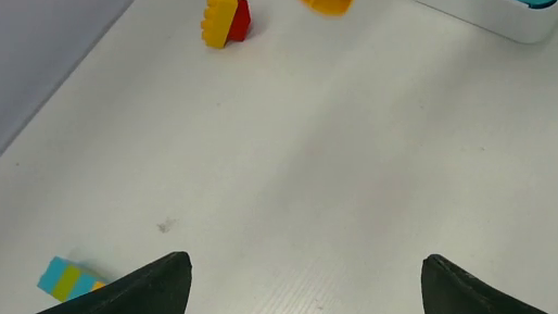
To get the tray at (452, 7) out of the picture by the longest sideways route, do I slide it left or right?
1: right 2: left
2
On which side should I place a label so it stays clear of the tray at (452, 7), left or right?
1: left 2: right
1
